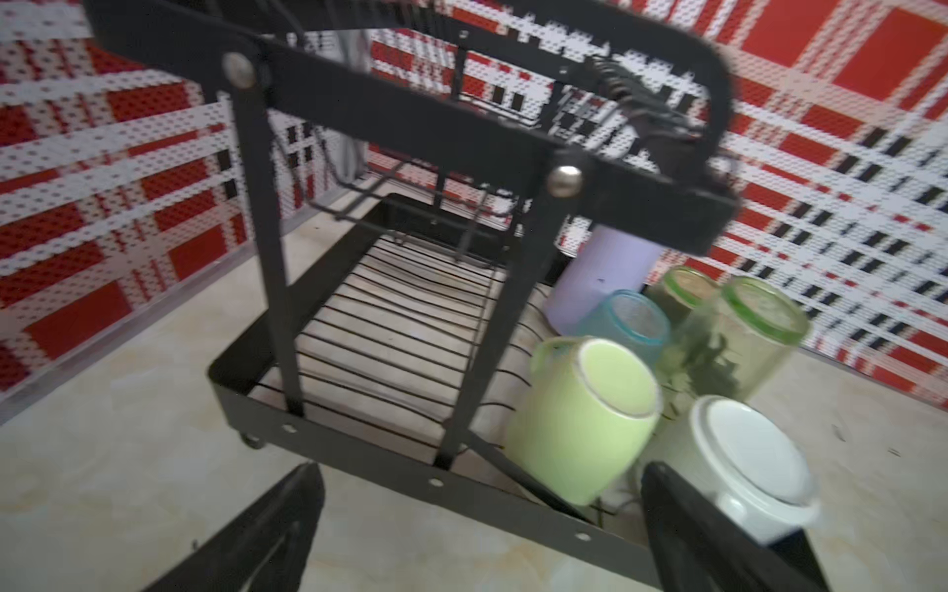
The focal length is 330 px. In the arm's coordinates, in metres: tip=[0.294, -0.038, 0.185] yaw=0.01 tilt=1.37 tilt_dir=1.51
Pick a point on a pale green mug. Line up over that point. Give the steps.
Pale green mug: at (579, 415)
Where the gripper would land: below the image
Offset right in the image ≈ 0.083 m
Offset up in the image ≈ 0.072 m
Image right, in the arm's axes = (cos(yaw), sin(yaw)) = (cos(0.01), sin(0.01)) = (1.000, 0.010)
Image up, in the arm's axes = (-sin(yaw), cos(yaw)) = (-0.010, 1.000)
Move = offset right × image right + offset up × image up = 0.083 × (1.000, 0.010) + 0.072 × (-0.010, 1.000) = (0.082, 0.073) m
Goal = tip + move = (0.294, -0.038) + (0.082, 0.073) = (0.376, 0.035) m
Distance to move = √(0.082² + 0.073²) = 0.110 m
Already lined up (within 0.02 m)? 0.110 ≥ 0.02, so no
